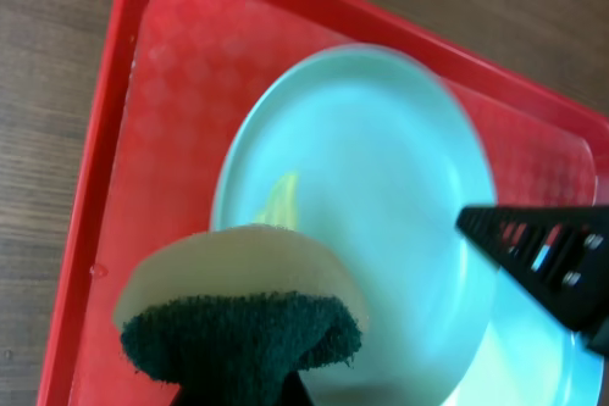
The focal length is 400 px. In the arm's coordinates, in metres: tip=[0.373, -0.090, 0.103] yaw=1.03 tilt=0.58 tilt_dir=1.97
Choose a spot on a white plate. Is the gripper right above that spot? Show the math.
White plate: pixel (358, 123)
Spot straight below the gripper: (162, 286)
Offset right in the image ≈ 0.108 m
Offset up in the image ≈ 0.090 m
Image right, in the arm's axes = (cos(yaw), sin(yaw)) = (cos(1.03), sin(1.03)) = (0.515, 0.857)
Image up, in the arm's axes = (-sin(yaw), cos(yaw)) = (-0.857, 0.515)
Move = offset right × image right + offset up × image up = 0.108 × (0.515, 0.857) + 0.090 × (-0.857, 0.515) = (-0.022, 0.139) m
Goal = tip + move = (0.373, -0.090) + (-0.022, 0.139) = (0.351, 0.049) m
Distance to move = √((-0.022)² + 0.139²) = 0.141 m
Lined up (within 0.02 m)? 0.141 ≥ 0.02, so no
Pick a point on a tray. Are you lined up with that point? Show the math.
Tray: pixel (198, 53)
Spot straight below the gripper: (162, 286)
Offset right in the image ≈ 0.017 m
Offset up in the image ≈ 0.120 m
Image right, in the arm's axes = (cos(yaw), sin(yaw)) = (cos(1.03), sin(1.03)) = (0.515, 0.857)
Image up, in the arm's axes = (-sin(yaw), cos(yaw)) = (-0.857, 0.515)
Move = offset right × image right + offset up × image up = 0.017 × (0.515, 0.857) + 0.120 × (-0.857, 0.515) = (-0.094, 0.076) m
Goal = tip + move = (0.373, -0.090) + (-0.094, 0.076) = (0.279, -0.014) m
Distance to move = √((-0.094)² + 0.076²) = 0.121 m
Lined up (within 0.02 m)? 0.121 ≥ 0.02, so no
